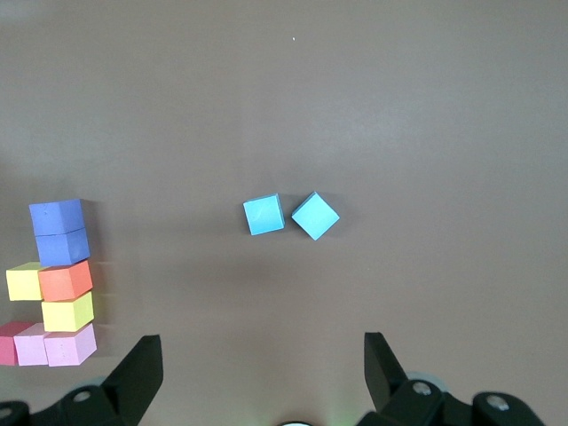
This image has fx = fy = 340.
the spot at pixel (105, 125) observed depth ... 65.8 centimeters
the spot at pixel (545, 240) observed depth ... 64.1 centimeters
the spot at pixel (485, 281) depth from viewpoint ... 66.0 centimeters
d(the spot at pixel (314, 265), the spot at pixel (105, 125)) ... 48.8 centimeters
